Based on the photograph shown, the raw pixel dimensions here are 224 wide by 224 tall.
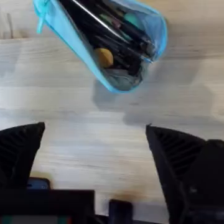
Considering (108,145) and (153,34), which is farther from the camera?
(108,145)

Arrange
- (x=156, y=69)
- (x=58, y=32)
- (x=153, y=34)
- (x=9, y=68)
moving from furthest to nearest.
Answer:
(x=9, y=68)
(x=156, y=69)
(x=58, y=32)
(x=153, y=34)

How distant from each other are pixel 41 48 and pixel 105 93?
143 mm

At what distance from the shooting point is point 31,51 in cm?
41.0

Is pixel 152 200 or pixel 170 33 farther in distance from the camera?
pixel 152 200

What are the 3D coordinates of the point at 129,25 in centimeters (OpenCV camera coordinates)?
(2.5, -12.8, 33.6)

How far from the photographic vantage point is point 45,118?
440mm

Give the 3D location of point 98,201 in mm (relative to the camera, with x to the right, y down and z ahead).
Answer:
(-28, 185, 471)

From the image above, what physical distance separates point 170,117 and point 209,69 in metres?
0.10

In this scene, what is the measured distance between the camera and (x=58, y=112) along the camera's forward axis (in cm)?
43.3

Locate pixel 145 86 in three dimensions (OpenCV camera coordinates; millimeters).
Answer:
(57, -43, 398)

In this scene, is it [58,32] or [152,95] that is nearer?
[58,32]

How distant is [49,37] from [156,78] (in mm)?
202

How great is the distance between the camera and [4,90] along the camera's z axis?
1.435 ft

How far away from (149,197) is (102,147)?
0.13 m

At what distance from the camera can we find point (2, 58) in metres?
0.42

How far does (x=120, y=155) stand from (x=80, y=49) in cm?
21.8

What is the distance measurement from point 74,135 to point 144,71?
0.18 metres

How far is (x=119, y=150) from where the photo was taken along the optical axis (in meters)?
0.43

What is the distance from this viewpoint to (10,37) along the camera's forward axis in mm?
410

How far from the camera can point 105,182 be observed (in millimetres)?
457

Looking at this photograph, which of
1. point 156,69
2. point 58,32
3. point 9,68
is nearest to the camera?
point 58,32

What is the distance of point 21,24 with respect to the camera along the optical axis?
0.40 m
